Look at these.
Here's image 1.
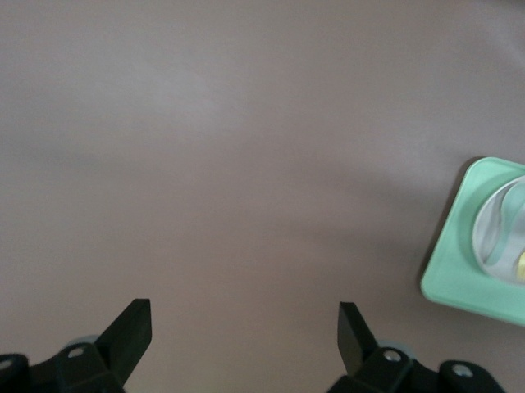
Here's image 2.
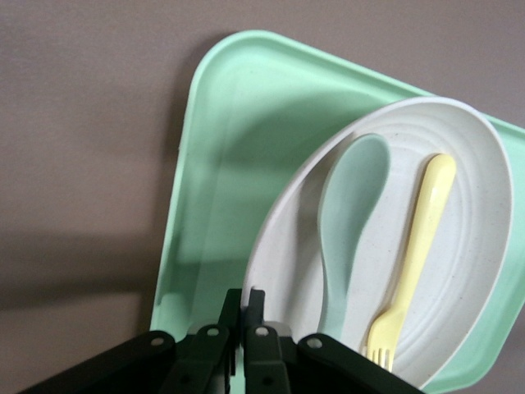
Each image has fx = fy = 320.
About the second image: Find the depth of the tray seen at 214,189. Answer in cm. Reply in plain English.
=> That's 16.7 cm.
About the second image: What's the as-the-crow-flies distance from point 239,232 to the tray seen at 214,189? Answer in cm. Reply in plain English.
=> My estimate is 3.0 cm.
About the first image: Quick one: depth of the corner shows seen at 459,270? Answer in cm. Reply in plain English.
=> Roughly 55.9 cm.
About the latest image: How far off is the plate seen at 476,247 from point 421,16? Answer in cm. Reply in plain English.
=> The distance is about 15.9 cm.
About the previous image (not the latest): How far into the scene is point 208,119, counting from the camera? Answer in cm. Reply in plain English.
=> It's about 53.2 cm away.
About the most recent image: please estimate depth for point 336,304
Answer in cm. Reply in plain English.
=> 18.2 cm or so.
